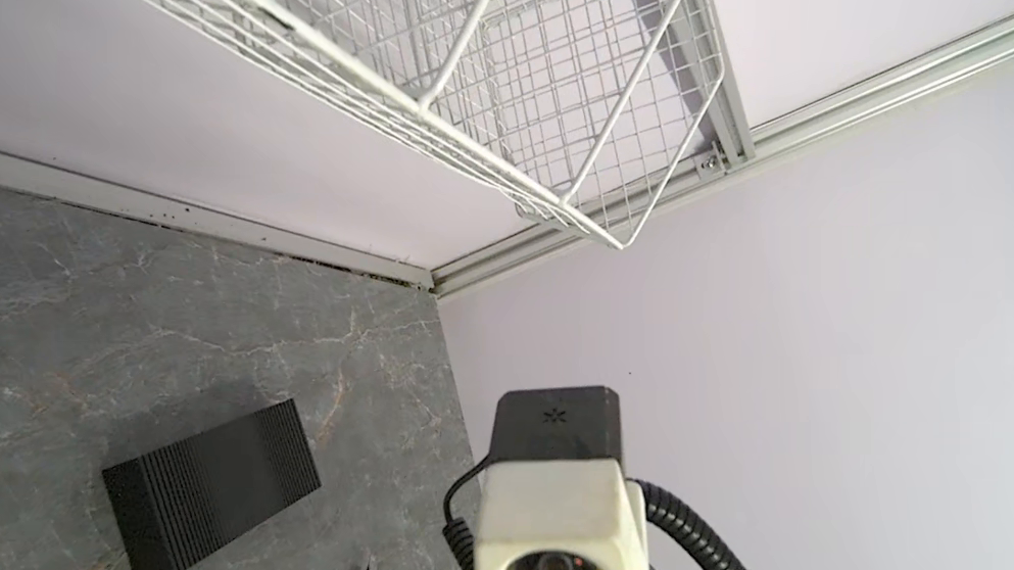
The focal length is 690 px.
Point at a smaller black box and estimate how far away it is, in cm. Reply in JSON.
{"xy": [211, 484], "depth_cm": 42.2}
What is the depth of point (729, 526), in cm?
76.5
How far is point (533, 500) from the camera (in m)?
0.142
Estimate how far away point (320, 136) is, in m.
0.519
